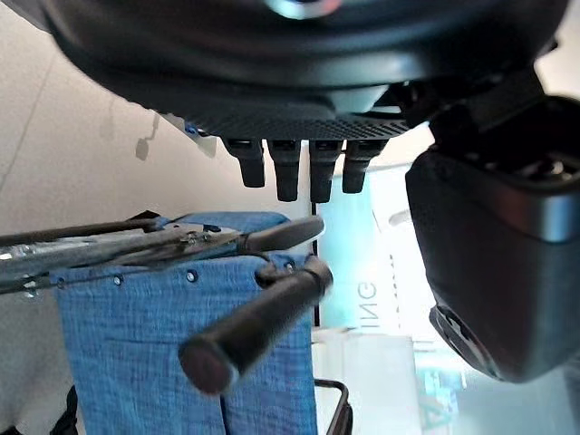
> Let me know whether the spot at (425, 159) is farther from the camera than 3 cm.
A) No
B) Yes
B
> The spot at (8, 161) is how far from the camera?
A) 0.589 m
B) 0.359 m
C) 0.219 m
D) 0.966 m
A
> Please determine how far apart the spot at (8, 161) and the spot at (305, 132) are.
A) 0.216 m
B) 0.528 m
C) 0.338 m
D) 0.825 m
D
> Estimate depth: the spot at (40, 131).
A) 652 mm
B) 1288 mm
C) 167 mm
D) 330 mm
A
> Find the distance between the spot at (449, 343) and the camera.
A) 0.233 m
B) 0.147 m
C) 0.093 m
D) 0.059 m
C
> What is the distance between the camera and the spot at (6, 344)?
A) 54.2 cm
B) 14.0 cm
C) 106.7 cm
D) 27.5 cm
A
